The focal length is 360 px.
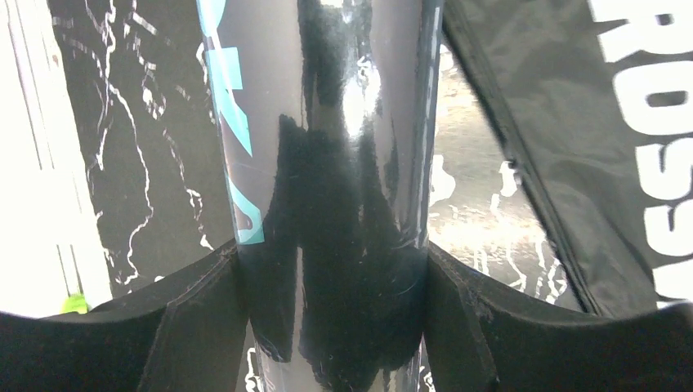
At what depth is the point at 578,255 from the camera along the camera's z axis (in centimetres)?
24.0

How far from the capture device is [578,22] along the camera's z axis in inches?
8.13

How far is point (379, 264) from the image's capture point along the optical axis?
0.295ft

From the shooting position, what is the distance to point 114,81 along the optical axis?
23.0 centimetres

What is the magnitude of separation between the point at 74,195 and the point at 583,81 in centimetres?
34.4

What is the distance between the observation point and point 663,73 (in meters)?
0.206

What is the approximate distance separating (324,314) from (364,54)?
6.5 centimetres

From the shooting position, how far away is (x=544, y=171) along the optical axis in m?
0.229

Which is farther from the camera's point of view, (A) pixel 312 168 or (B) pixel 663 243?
(B) pixel 663 243

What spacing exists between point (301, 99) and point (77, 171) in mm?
245

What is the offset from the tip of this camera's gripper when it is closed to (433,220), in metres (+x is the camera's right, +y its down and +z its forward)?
(0.066, -0.003, 0.093)

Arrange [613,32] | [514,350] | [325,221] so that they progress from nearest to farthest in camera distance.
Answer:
[514,350] < [325,221] < [613,32]

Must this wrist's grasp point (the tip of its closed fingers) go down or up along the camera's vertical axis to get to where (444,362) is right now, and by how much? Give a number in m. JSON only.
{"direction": "down", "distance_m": 0.029}

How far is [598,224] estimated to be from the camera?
23.2 cm

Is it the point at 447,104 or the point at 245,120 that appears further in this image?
the point at 447,104

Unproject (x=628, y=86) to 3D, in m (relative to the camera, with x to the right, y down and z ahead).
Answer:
(0.172, -0.067, 0.209)

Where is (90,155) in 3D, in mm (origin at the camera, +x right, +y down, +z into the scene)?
(-170, -30, 239)

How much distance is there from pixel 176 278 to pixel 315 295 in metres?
0.038

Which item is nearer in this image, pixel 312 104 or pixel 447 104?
pixel 312 104

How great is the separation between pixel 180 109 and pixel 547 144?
239mm

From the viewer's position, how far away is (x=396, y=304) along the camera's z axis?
0.322 feet

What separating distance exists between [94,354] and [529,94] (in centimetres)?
24.6

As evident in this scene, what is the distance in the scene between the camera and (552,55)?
0.214 meters

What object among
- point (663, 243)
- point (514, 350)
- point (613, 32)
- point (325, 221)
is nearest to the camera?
point (514, 350)

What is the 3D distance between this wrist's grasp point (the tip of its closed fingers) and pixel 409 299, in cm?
5.4

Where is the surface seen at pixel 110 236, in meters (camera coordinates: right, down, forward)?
(-0.163, 0.026, 0.250)

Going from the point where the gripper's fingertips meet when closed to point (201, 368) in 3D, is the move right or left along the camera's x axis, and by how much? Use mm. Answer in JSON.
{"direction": "left", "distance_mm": 32}
